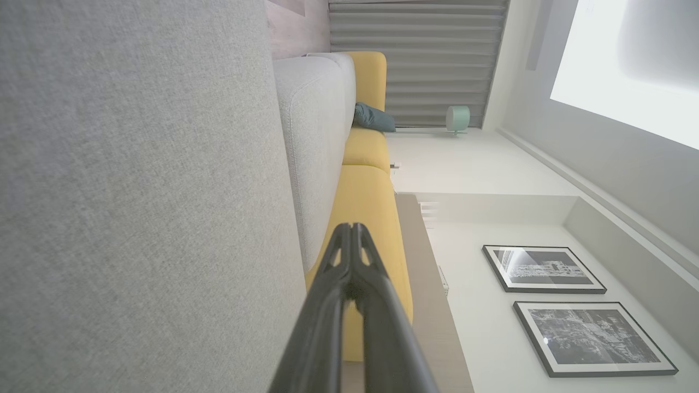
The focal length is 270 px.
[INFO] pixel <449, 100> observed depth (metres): 3.61
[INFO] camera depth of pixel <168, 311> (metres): 0.17
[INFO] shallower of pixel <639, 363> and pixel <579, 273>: pixel <639, 363>
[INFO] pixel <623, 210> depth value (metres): 1.77
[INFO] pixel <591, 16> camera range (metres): 2.17
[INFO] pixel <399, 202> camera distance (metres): 1.99
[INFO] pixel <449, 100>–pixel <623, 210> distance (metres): 2.43
